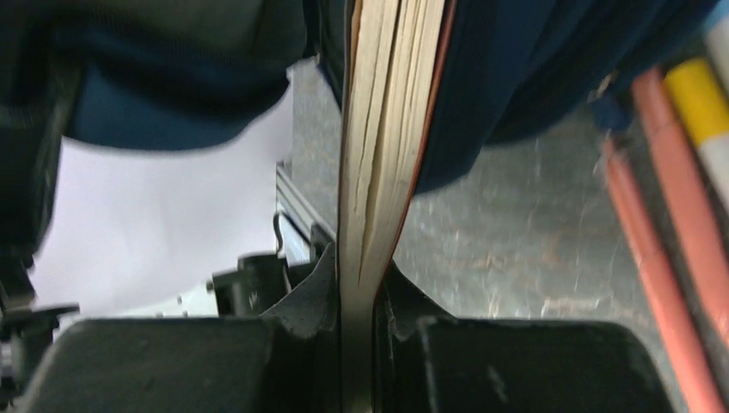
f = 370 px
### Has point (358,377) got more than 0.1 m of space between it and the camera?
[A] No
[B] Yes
[A] No

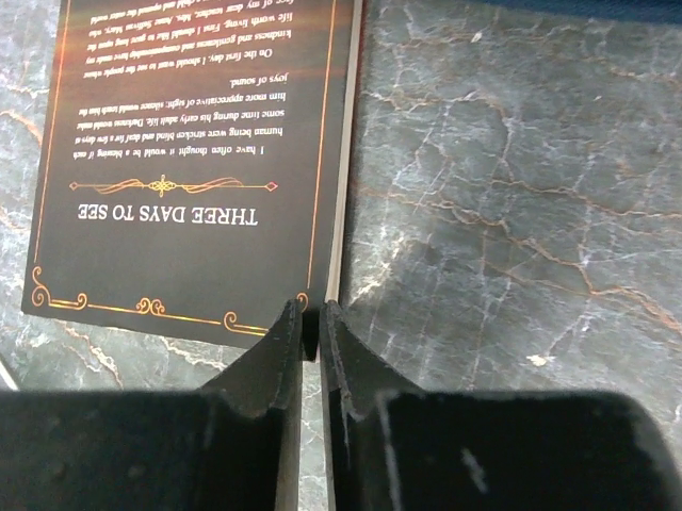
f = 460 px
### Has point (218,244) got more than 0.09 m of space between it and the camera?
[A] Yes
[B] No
[A] Yes

